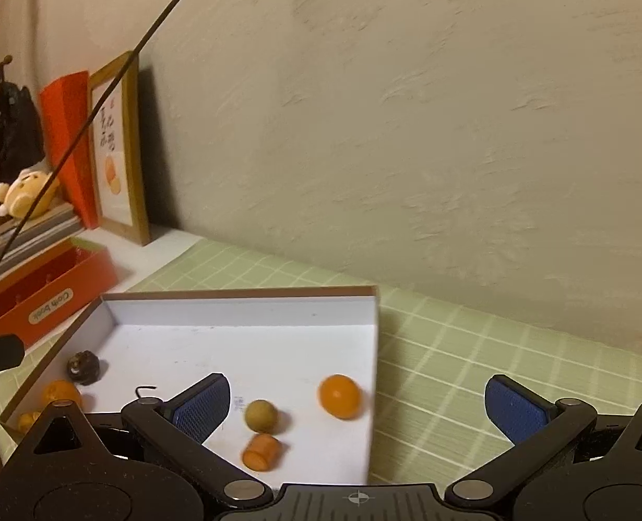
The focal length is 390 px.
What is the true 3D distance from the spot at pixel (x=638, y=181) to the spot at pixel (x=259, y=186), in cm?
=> My estimate is 44.3 cm.
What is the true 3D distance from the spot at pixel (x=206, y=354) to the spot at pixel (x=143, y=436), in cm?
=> My estimate is 29.7 cm.
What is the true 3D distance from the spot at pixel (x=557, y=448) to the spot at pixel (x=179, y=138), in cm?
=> My estimate is 64.5 cm.
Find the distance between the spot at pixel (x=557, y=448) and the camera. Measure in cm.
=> Looks like 6.1 cm.
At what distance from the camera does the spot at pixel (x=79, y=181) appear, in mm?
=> 735 mm from the camera.
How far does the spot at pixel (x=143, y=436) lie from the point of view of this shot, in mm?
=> Maybe 73 mm.
